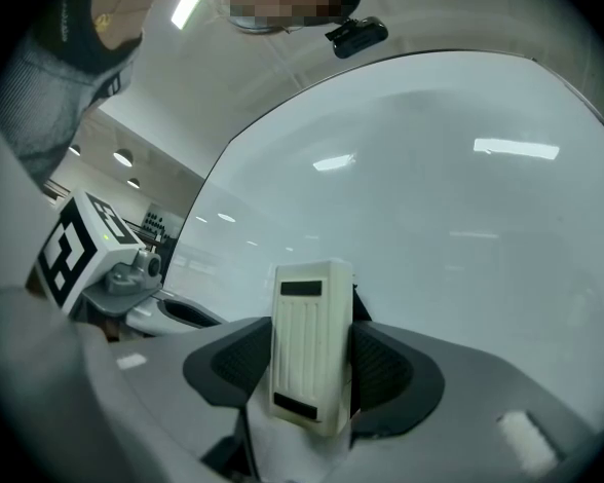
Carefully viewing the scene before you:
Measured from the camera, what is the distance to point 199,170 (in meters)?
2.27

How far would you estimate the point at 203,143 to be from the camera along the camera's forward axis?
2.23 metres

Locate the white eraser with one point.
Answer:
[310,334]

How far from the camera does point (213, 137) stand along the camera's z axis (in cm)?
231.4

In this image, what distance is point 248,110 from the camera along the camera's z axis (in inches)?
97.43

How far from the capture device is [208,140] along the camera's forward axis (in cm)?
226.4

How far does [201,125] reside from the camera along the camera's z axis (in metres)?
2.10
